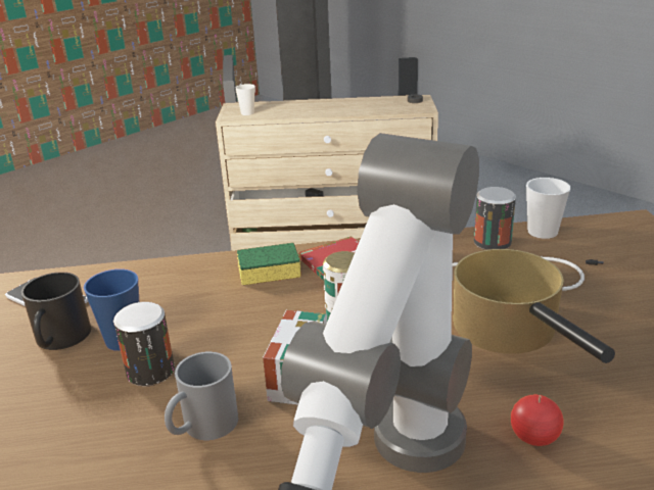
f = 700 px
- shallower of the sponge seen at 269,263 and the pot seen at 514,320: The pot
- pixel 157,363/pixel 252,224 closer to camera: Pixel 157,363
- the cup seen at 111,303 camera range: 109.2 cm
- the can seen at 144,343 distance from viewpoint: 102.5 cm
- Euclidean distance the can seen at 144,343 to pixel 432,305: 45.9 cm
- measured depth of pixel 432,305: 78.8 cm
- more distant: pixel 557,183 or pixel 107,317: Pixel 557,183
